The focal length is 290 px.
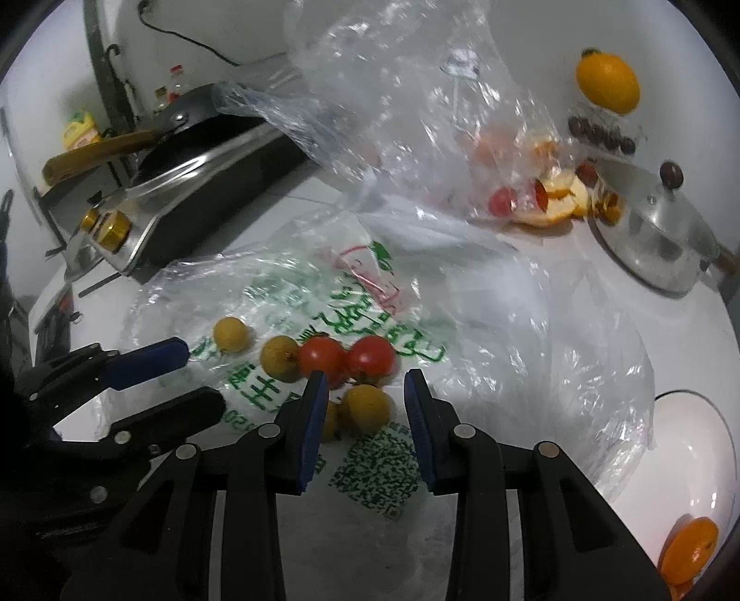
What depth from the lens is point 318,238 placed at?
19.2 cm

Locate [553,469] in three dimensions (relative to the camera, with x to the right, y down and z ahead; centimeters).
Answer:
(5.2, 4.6, 5.6)

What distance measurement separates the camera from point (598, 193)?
0.632 ft

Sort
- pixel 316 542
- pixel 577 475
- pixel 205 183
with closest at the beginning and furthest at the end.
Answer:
pixel 577 475, pixel 316 542, pixel 205 183

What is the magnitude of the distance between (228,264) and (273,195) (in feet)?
0.565

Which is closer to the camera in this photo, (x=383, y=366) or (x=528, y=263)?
(x=528, y=263)

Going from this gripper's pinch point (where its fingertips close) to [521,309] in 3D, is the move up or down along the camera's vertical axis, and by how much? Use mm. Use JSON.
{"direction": "up", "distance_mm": 34}

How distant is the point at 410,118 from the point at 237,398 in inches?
9.57

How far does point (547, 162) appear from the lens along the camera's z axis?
24.4 centimetres

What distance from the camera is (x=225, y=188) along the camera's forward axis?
264mm

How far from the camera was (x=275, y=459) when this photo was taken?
70 millimetres

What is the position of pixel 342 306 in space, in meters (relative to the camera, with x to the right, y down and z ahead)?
(-0.016, 0.002, 0.199)

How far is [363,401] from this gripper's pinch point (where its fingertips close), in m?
0.010

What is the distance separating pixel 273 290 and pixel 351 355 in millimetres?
94

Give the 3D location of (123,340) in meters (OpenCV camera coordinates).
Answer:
(-0.194, 0.030, 0.166)

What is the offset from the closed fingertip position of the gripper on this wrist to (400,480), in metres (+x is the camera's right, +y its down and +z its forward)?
(0.016, 0.052, -0.007)

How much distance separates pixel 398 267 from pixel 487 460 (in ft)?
0.393

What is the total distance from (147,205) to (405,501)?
1.093 feet

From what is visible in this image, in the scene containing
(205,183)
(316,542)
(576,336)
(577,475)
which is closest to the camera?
(577,475)

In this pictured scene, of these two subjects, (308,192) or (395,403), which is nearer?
(395,403)

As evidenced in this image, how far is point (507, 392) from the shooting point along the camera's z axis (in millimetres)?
126

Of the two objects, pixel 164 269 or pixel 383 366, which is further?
pixel 164 269

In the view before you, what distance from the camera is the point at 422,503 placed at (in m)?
0.112

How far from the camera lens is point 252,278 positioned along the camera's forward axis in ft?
0.688

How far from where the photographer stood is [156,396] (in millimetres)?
162

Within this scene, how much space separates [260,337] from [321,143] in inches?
8.46

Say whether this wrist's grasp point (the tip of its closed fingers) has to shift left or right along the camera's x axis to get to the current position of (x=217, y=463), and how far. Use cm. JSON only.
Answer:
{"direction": "left", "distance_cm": 4.4}
